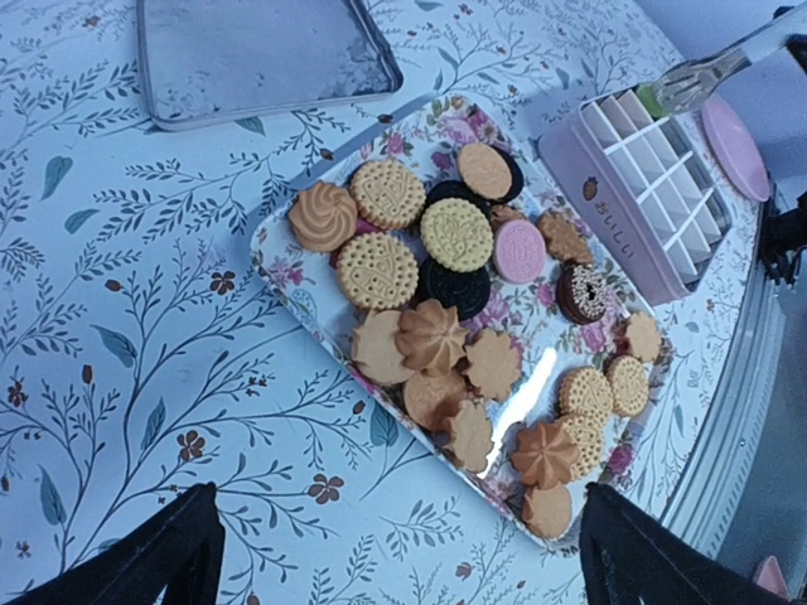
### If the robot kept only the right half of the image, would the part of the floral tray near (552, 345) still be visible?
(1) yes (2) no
1

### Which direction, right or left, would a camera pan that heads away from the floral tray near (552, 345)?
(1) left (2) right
1

